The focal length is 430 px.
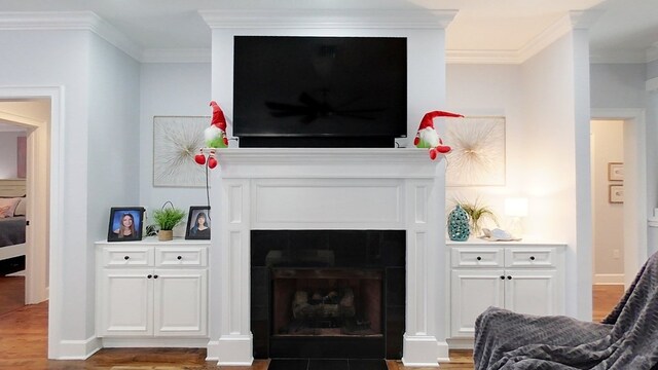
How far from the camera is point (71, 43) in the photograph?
3.24 meters

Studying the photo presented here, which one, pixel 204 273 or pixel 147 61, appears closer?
pixel 204 273

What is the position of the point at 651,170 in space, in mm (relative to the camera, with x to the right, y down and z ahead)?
(3149, -146, 4168)

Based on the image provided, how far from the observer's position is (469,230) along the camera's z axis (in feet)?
11.4

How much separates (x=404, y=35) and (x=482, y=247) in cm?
173

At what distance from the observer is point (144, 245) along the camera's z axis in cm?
335

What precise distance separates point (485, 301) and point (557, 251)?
26.7 inches

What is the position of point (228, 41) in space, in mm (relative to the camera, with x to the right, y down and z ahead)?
(-751, -1075, 3197)

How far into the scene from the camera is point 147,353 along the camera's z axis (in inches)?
130

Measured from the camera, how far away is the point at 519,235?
12.6 feet

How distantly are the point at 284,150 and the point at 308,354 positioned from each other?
1529 mm

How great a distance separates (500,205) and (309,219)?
192 cm

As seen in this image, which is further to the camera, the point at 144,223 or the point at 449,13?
the point at 144,223

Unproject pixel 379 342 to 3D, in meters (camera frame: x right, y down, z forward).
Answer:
(0.38, 1.18, 3.19)

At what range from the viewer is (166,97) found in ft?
13.0

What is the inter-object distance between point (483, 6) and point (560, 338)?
2263mm

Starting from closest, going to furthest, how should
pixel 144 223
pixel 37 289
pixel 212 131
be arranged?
pixel 212 131, pixel 144 223, pixel 37 289

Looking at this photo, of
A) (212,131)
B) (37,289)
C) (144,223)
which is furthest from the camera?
(37,289)

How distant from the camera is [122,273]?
10.9ft

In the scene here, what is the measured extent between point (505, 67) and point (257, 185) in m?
2.60

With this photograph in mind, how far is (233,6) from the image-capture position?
3.05 metres

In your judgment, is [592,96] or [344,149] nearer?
[344,149]

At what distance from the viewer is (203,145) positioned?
12.9 feet
